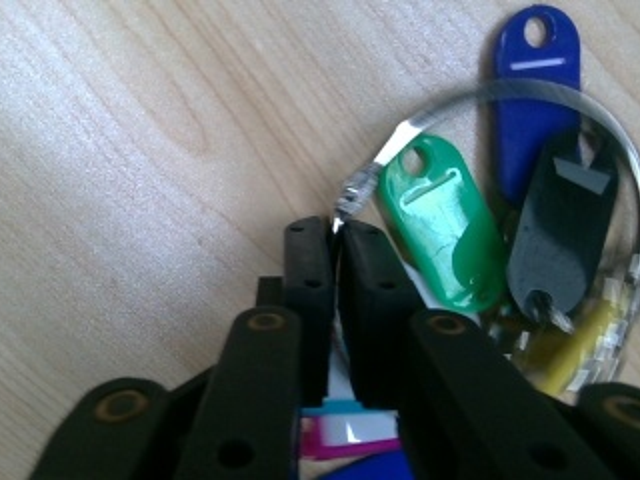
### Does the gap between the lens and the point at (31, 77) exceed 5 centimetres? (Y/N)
Y

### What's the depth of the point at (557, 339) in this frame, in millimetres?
around 105 millimetres

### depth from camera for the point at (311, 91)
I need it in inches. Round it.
around 4 inches

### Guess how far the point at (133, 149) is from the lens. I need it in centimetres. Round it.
around 10 centimetres

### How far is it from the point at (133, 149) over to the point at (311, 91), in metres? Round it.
around 0.04 metres

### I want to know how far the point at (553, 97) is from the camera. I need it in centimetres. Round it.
around 11 centimetres

